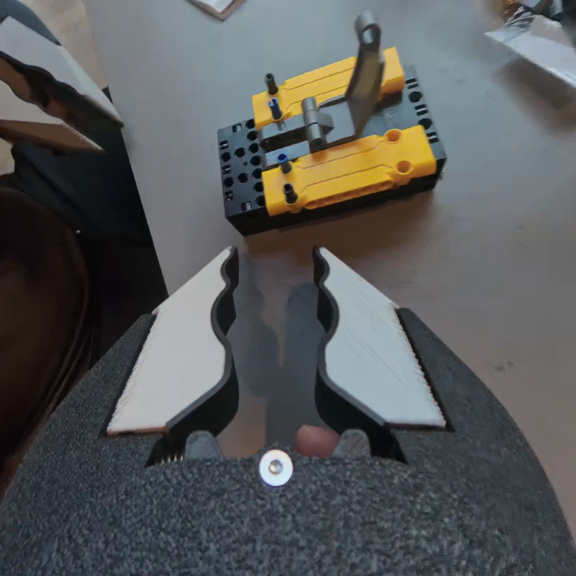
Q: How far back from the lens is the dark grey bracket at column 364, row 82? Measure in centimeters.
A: 11.3
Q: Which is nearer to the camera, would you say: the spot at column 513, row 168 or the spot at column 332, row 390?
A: spot at column 332, row 390
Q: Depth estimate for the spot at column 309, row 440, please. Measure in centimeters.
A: 13.2
